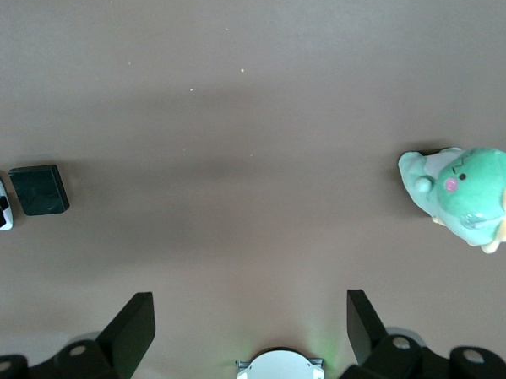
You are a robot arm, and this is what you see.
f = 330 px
Operator: How far sideways, vertically and forward or back is the green plush toy from the tool tip (centimetres)? Digits only. Use signs: + is right and down and forward.
Robot: [25.3, -1.8, 22.0]
